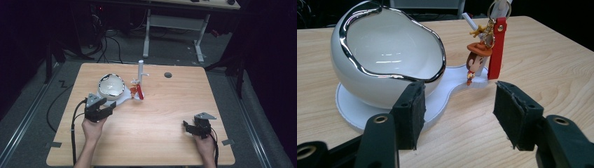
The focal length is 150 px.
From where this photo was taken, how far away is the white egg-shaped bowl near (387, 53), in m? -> The depth is 0.232 meters.
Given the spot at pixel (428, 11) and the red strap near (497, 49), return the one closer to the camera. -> The red strap near (497, 49) is nearer.
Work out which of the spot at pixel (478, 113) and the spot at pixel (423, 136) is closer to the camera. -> Going with the spot at pixel (423, 136).
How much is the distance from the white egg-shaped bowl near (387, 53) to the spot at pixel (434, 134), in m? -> Straight line: 0.140 meters.
